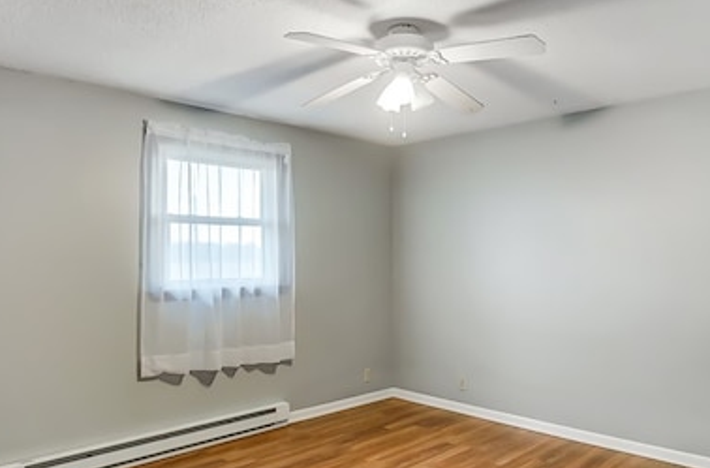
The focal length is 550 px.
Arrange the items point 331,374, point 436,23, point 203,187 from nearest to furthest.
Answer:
point 436,23, point 203,187, point 331,374

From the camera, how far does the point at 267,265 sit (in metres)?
4.29

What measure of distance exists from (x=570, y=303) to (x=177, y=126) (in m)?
3.03

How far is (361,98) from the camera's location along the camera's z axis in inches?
148

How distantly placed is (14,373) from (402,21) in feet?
9.29

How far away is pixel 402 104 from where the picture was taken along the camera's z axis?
9.22ft

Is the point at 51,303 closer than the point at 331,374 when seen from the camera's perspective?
Yes

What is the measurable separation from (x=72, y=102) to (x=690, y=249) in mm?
3900

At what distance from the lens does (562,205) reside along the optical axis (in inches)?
157

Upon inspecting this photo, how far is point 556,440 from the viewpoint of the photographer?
3775 millimetres

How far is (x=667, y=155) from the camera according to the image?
3454 millimetres

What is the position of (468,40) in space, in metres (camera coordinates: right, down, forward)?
(0.56, -0.93, 2.71)

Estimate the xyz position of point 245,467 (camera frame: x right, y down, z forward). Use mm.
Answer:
(-691, 1492, 3441)

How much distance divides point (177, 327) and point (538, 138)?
9.76ft

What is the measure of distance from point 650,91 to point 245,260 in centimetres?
299

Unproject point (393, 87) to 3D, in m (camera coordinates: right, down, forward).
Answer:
(0.20, -0.69, 2.69)

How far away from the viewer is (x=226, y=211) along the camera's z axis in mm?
4099

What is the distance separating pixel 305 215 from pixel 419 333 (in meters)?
1.51

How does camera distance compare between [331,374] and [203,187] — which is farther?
[331,374]

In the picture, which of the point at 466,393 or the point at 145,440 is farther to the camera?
the point at 466,393

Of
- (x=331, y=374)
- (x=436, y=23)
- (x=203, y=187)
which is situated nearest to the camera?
(x=436, y=23)

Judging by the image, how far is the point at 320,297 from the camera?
4685mm

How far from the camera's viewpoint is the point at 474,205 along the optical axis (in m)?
4.60
